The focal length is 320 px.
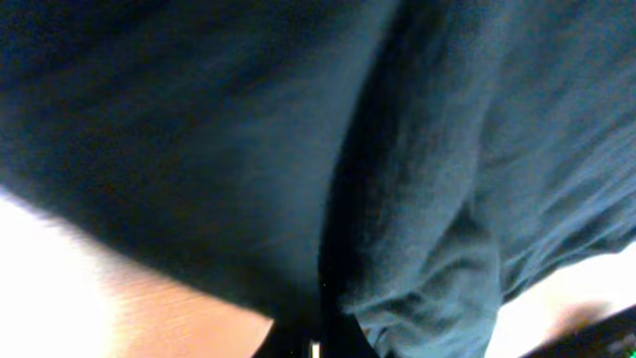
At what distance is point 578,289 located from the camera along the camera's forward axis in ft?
0.814

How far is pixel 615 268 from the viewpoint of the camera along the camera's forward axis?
9.68 inches

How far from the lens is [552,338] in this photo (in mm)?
314

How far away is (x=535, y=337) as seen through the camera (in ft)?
0.938

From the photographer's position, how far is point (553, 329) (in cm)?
29.2

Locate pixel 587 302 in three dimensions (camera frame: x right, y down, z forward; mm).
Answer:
(235, 107, 279)

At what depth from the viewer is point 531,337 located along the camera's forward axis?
0.922ft

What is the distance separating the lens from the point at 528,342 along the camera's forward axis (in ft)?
0.943

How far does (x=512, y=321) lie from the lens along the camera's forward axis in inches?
9.26

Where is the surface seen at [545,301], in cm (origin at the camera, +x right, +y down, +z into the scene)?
(16.7, 9.0, 23.6)

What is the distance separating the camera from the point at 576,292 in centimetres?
25.1
